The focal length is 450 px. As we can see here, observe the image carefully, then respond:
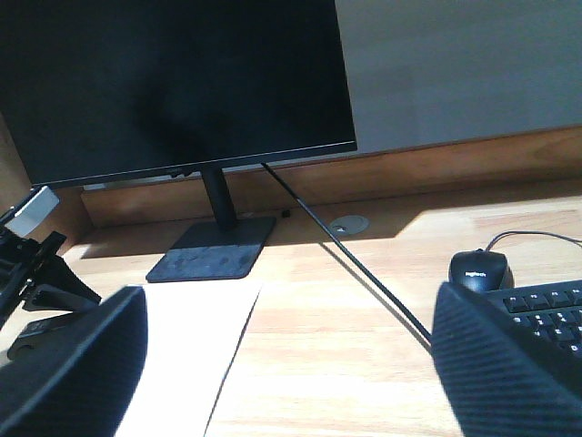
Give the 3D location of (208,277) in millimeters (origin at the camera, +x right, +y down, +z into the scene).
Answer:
(-121, 107, 669)

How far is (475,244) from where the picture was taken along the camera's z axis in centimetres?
60.4

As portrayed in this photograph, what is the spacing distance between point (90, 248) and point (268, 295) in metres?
0.462

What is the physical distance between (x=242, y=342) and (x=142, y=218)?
1.633 ft

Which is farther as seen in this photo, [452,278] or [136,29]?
[136,29]

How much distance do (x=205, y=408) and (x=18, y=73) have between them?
54.6 centimetres

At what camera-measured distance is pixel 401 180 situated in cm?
76.8

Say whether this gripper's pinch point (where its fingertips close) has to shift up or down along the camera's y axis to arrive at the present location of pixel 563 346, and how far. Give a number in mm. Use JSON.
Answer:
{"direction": "down", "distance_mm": 90}

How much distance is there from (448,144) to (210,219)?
45.1cm

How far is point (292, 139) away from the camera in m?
0.592

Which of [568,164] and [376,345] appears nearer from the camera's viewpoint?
[376,345]

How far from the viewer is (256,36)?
552mm

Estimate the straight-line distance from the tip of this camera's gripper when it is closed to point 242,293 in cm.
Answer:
50.9

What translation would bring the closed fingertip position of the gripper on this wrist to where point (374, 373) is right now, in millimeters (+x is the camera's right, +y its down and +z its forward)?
(81, 134, 322)

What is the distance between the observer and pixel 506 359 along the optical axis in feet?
0.290

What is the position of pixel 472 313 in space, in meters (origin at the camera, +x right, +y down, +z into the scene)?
(0.041, 0.024, 0.102)

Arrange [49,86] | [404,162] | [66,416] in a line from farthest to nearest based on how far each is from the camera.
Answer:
[404,162] > [49,86] > [66,416]

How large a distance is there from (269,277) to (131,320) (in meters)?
0.538

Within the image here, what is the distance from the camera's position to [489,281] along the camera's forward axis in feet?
1.587

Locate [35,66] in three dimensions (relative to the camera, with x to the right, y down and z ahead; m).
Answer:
(-0.364, -0.198, 0.651)

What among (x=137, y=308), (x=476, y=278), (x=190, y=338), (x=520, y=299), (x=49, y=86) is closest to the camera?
(x=137, y=308)

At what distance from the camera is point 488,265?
1.638 feet

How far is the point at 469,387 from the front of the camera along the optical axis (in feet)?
0.336

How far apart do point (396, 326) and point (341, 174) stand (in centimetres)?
34.8

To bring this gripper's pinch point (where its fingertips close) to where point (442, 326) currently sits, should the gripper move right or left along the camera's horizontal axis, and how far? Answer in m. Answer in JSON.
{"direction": "right", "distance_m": 0.039}

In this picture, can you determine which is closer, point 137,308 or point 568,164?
point 137,308

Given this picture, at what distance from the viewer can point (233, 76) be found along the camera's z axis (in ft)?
1.904
